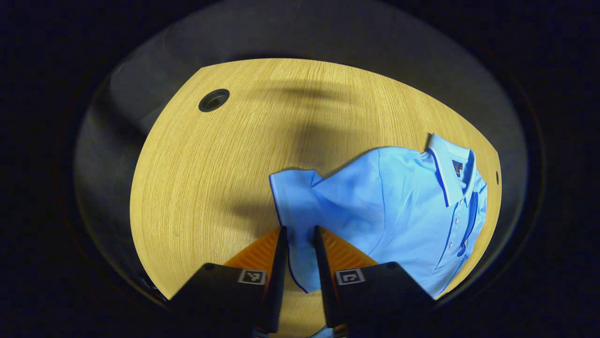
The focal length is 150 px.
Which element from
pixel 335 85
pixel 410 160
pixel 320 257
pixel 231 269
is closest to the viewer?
pixel 231 269

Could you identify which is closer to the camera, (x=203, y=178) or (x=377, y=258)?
(x=377, y=258)

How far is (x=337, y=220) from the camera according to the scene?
14.3 centimetres

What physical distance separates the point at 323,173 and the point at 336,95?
0.409ft

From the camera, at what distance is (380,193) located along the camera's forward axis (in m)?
0.146

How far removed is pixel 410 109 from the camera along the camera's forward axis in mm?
172

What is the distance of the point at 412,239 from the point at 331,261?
0.425 ft

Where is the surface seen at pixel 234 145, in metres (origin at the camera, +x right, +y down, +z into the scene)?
(-0.078, -0.038, 0.163)

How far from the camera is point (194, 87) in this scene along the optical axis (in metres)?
0.189

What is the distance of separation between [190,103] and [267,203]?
0.766 feet

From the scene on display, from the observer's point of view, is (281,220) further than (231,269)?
Yes

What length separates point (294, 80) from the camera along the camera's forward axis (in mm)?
182

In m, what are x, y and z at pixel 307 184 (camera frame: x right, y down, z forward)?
(0.008, 0.013, 0.151)

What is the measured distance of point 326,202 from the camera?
0.148 meters

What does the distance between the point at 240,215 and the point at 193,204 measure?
69mm

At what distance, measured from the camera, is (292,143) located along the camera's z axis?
0.162 meters

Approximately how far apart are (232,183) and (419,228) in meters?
0.236

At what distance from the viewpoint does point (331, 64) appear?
0.189 metres

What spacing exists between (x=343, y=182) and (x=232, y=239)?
0.140m

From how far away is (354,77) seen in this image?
18.3 centimetres

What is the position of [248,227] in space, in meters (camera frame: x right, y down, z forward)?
(-0.054, 0.065, 0.144)

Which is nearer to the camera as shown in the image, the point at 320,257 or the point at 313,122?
the point at 320,257

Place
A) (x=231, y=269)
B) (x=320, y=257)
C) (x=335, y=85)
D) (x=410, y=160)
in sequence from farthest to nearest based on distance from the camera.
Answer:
(x=335, y=85), (x=410, y=160), (x=320, y=257), (x=231, y=269)
